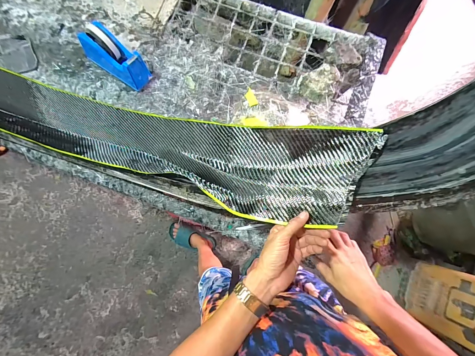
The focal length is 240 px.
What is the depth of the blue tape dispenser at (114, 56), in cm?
57.6
